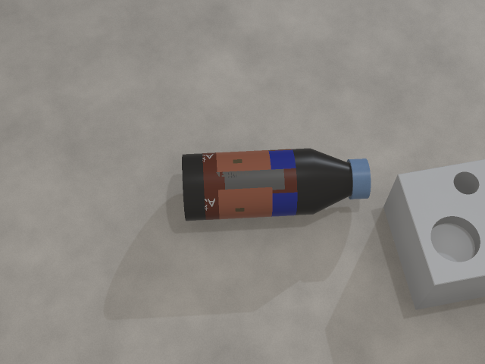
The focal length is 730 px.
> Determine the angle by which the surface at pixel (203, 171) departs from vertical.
88 degrees
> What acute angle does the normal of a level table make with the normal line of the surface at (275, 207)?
73 degrees
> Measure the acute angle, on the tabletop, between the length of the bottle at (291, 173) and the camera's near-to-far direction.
85 degrees
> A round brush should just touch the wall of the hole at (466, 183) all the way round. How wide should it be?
0.7 in
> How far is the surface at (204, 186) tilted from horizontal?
27 degrees
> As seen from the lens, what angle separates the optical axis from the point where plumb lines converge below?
27 degrees
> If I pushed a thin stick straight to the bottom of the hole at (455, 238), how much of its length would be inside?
0.5 in
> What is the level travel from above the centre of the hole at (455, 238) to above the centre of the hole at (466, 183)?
1.7 in
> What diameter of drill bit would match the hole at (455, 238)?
1.3 in
